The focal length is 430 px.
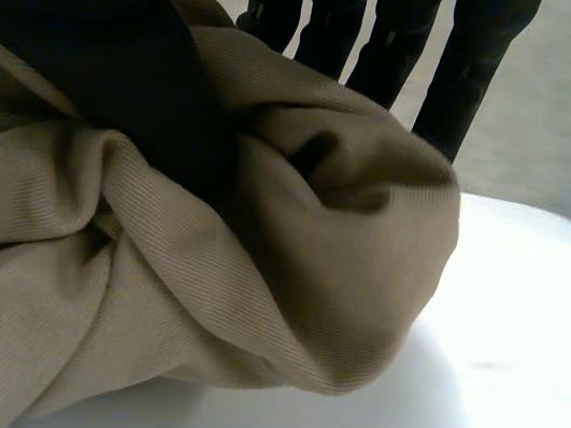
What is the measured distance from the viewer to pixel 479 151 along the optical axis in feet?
1.780

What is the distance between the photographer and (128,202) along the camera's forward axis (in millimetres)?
72

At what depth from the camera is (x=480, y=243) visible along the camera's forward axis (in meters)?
0.357

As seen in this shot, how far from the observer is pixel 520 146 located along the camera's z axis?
21.12 inches

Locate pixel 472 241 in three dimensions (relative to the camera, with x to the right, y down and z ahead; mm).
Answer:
(157, 23, 356)

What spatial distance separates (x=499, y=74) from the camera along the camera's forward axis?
51.0 cm

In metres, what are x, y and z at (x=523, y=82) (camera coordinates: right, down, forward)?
(0.291, -0.161, 0.511)

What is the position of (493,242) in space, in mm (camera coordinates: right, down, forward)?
(178, 24, 365)

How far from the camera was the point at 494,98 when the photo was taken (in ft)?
1.706

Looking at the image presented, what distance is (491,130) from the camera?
1.748 feet

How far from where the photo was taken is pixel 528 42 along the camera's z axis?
49.6 centimetres

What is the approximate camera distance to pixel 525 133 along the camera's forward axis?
531mm
